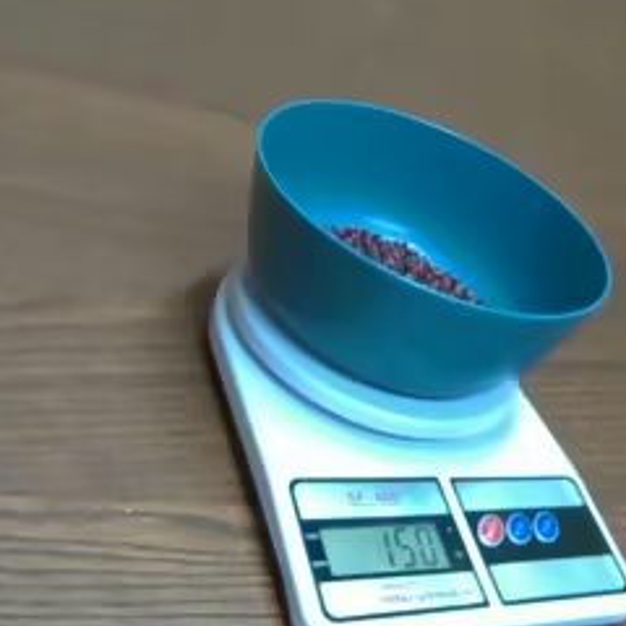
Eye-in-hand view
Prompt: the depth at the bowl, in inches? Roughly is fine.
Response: 12

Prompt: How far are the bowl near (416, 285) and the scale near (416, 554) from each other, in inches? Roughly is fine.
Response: 4

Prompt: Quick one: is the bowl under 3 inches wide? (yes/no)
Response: No

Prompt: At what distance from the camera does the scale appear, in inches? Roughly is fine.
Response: 12

